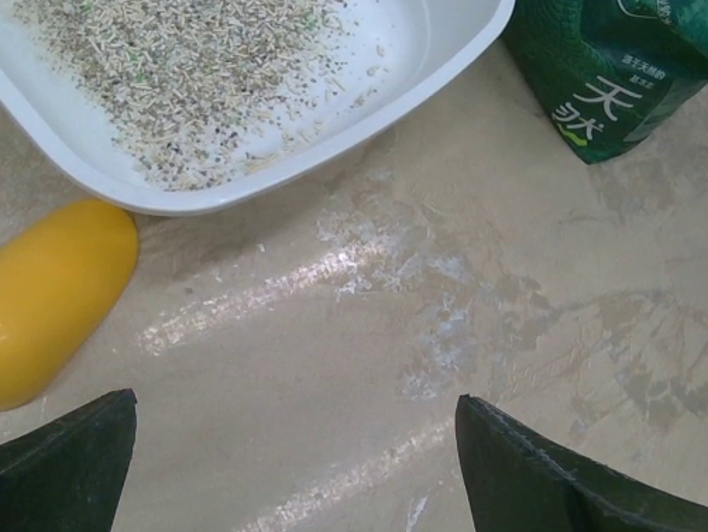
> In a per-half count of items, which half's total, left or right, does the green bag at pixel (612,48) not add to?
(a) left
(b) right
(a)
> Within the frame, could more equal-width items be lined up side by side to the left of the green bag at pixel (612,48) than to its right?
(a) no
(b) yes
(b)
